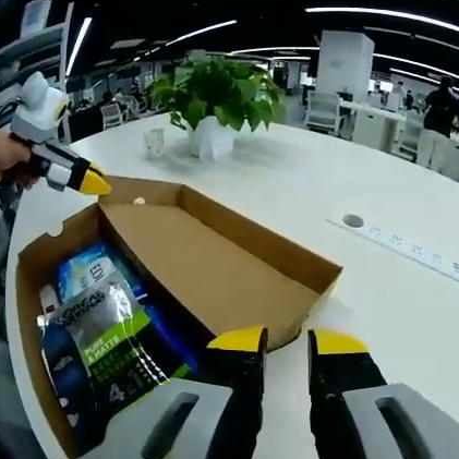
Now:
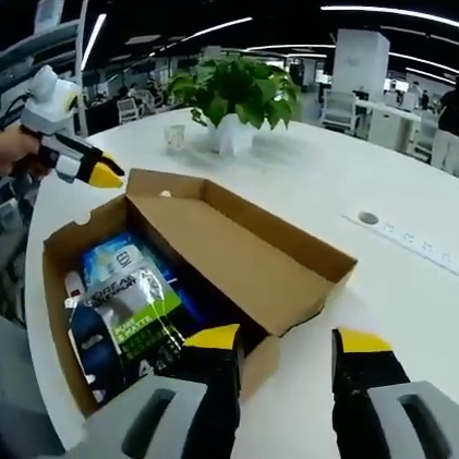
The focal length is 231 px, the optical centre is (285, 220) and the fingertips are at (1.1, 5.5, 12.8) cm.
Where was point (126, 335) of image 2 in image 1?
[95, 357]
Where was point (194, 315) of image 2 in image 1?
[163, 335]
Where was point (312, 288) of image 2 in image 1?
[294, 300]
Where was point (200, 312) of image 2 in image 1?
[168, 332]
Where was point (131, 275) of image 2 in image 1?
[100, 290]
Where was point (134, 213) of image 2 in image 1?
[105, 222]
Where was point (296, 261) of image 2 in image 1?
[276, 270]
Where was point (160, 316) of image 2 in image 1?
[129, 337]
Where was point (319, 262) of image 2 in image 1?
[301, 270]
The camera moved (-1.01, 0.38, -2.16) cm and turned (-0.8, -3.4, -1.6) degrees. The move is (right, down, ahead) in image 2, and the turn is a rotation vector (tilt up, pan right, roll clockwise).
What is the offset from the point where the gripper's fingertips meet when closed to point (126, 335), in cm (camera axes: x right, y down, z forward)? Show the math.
Same point in image 1: (95, 357)
Lens distortion: too large to triangulate
Estimated depth ≈ 13.8 cm
Right of the camera ≈ -13.0 cm
Down from the camera ≈ 9.4 cm
Offset = (right, down, depth) − fingertips = (-13.0, 9.4, 13.8) − (1.1, 5.5, 12.8) = (-14.1, 3.9, 1.0) cm
Between the fingers? no
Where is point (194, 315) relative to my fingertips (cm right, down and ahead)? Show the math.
Same point in image 1: (163, 335)
Lens distortion: too large to triangulate
Estimated depth ≈ 17.2 cm
Right of the camera ≈ -7.6 cm
Down from the camera ≈ 8.0 cm
Offset = (right, down, depth) − fingertips = (-7.6, 8.0, 17.2) − (1.1, 5.5, 12.8) = (-8.7, 2.5, 4.4) cm
Between the fingers? no
